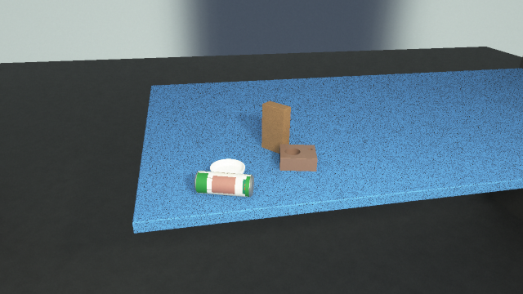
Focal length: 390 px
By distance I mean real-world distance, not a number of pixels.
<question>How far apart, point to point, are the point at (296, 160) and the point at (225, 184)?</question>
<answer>0.219 meters</answer>
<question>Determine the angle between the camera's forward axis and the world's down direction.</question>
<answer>64 deg</answer>
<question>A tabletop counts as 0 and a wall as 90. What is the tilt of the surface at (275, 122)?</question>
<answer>90 deg</answer>
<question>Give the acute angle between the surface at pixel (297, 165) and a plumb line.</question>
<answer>0 deg</answer>
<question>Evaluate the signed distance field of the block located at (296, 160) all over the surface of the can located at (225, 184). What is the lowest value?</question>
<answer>0.118 meters</answer>
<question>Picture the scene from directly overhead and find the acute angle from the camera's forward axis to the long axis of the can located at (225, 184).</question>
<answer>83 deg</answer>
